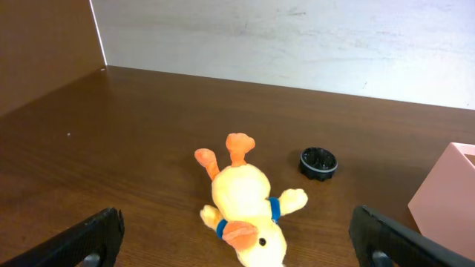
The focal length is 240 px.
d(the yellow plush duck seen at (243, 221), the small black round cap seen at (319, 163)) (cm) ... 17.4
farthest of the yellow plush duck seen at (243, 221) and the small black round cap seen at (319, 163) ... small black round cap
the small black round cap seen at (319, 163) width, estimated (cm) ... 5.1
